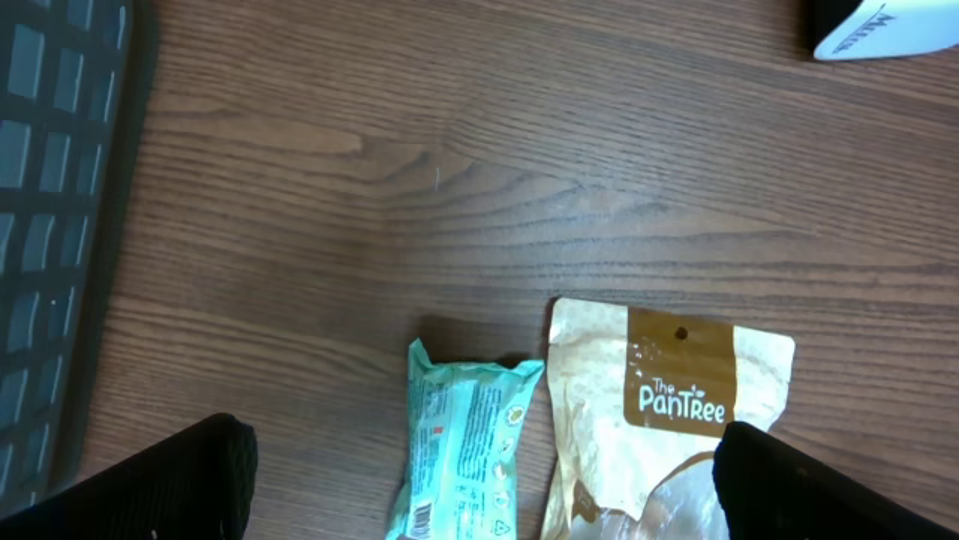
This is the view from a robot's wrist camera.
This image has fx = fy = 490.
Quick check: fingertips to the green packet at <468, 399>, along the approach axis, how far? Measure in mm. approximately 138 mm
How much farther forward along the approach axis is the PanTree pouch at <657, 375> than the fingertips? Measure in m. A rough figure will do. approximately 0.15 m
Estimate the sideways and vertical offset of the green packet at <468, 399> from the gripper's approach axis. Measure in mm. left 7 mm; down 109 mm
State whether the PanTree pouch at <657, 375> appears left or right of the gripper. right
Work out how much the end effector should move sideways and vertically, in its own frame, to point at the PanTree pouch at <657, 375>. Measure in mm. right 100 mm; down 102 mm
